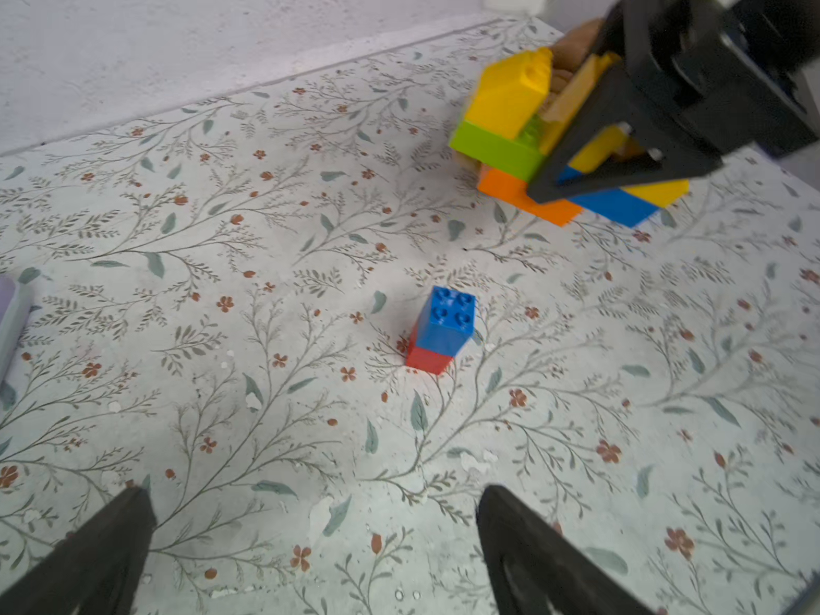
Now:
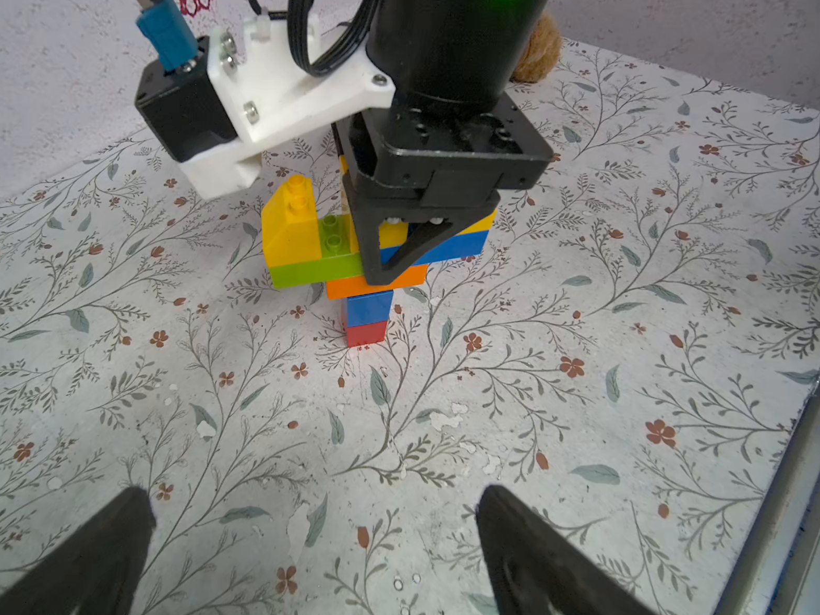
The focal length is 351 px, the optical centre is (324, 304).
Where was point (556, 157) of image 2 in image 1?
[645, 238]
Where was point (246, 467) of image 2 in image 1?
[283, 447]
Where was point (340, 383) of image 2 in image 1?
[383, 397]
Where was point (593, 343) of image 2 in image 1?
[635, 435]
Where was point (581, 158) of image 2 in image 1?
[672, 246]
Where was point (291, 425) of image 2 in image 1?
[331, 422]
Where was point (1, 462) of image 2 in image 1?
[71, 374]
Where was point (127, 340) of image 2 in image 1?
[196, 297]
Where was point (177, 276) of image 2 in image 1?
[251, 248]
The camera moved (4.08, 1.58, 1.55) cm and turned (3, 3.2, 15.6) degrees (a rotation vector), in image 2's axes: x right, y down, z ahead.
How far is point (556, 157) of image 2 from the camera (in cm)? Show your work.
Match in image 1: (645, 238)
Lens distortion: small, but non-square pixels can throw off triangulation
Depth by eye ≈ 39.3 cm
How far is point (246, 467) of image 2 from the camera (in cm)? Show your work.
Match in image 1: (283, 447)
Lens distortion: small, but non-square pixels can throw off triangulation
Depth by eye ≈ 25.4 cm
